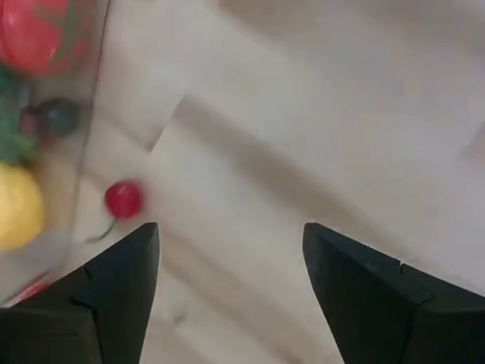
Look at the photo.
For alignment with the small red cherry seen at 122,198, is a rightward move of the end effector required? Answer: No.
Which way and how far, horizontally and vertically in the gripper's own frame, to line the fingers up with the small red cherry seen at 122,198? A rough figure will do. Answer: Move the gripper 6 centimetres to the left and 2 centimetres down.
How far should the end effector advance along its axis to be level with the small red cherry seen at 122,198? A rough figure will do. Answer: Around 8 centimetres to go.
